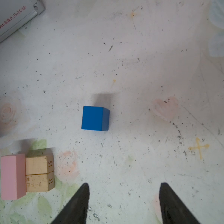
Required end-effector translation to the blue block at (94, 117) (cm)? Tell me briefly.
3.9 cm to the left, 1.3 cm up and 8.9 cm forward to get there.

